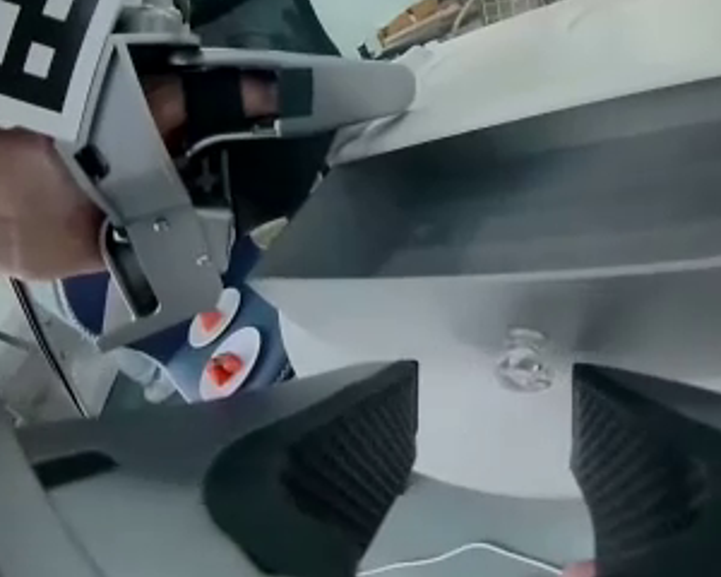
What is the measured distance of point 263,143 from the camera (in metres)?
0.18

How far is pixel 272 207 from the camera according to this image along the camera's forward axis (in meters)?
0.21

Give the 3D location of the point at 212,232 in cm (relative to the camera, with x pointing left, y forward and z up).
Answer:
(6.6, 16.6, 2.2)

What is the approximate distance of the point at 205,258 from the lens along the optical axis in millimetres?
165

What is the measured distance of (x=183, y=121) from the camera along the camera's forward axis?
0.14 metres

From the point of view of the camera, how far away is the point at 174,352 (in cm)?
91.8

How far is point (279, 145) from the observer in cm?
18.1

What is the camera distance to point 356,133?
0.624ft

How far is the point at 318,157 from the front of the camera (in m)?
0.20

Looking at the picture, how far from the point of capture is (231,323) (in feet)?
2.75
